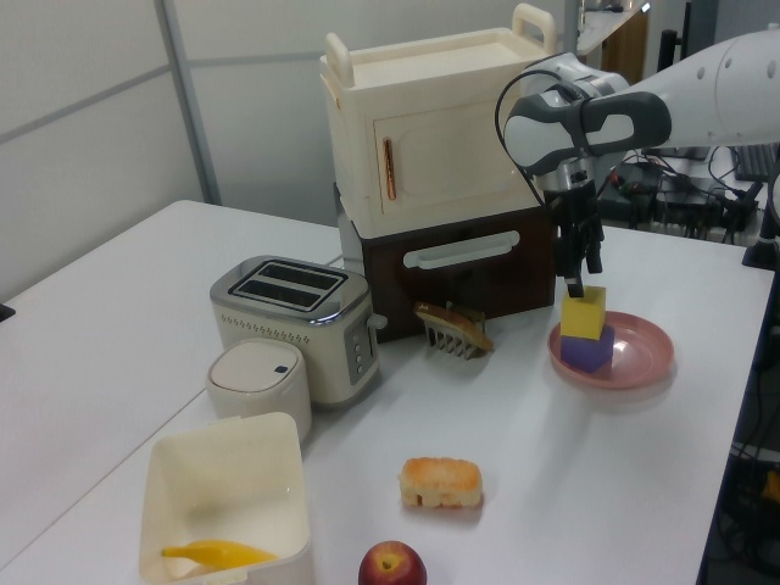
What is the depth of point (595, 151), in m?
0.858
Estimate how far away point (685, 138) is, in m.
0.781
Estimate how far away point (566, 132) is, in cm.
87.8
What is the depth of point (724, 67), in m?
0.721
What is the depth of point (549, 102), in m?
0.921
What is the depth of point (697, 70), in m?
0.751
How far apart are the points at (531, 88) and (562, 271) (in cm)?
26.5
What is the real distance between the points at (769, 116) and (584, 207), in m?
0.400
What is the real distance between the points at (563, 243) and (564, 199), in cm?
6.4
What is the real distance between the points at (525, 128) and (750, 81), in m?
0.286
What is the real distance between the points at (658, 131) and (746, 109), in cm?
9.5
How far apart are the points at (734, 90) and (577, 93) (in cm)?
25.5
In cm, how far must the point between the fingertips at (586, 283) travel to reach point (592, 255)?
5.2
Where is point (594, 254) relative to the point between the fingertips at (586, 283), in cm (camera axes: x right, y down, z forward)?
1.7, -4.7, 2.0
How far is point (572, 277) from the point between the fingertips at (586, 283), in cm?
6.7
